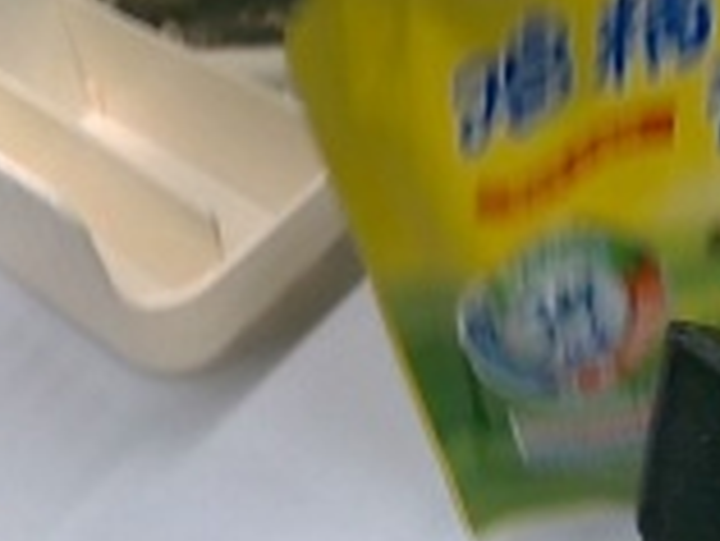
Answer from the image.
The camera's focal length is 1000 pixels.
Input: Compute the depth of the surface at (245, 300) in camera coordinates.
Output: Around 31.4 cm.
Input: So how far is the surface at (327, 433) from the surface at (713, 359)?
Output: Around 22.7 cm.
Input: Give me the depth of the surface at (713, 359).
Output: Around 9.4 cm.
